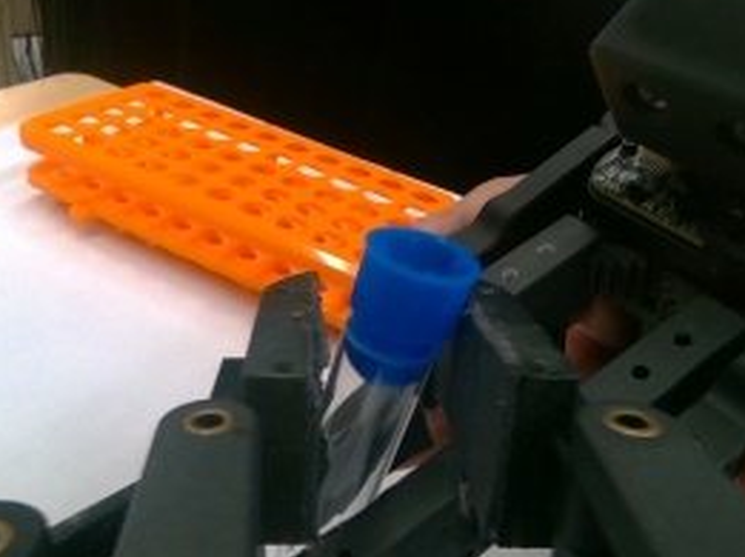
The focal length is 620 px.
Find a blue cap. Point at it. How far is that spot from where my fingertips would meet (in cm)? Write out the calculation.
Where the fingertips would meet: at (371, 328), depth ≈ 11.2 cm
Blue cap: at (441, 267), depth ≈ 9.2 cm
Forward = object depth - fingertip depth = 9.2 - 11.2 = -2.0 cm
Right of the fingertips ≈ 0.9 cm
Down from the fingertips ≈ -0.9 cm
Distance = √(forward² + right² + down²) = √((-2.0)² + 0.9² + (-0.9)²) = 2.4 cm
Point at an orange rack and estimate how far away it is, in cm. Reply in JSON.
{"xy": [261, 204], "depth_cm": 33.1}
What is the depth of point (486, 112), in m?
1.010
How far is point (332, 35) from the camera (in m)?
1.111
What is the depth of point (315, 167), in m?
0.379
